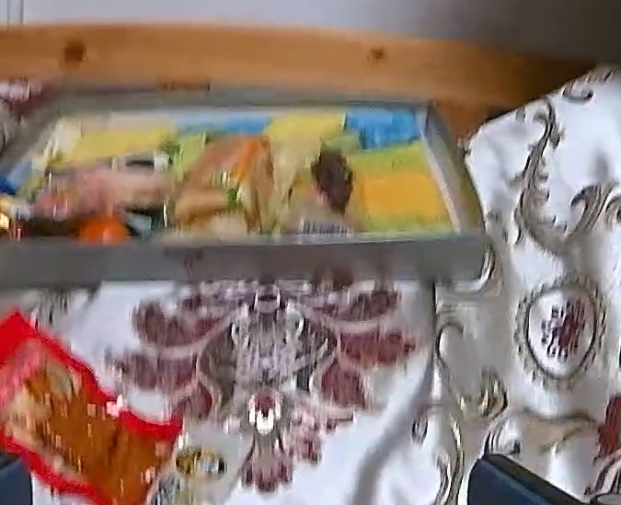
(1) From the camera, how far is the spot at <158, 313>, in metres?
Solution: About 0.39 m.
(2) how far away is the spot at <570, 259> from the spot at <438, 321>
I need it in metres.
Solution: About 0.10 m.
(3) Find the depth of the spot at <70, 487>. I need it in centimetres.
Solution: About 29 cm.
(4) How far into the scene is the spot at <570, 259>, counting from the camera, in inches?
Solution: About 16 in.
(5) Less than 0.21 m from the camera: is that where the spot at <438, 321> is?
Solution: Nope.
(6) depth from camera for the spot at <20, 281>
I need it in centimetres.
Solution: About 42 cm.
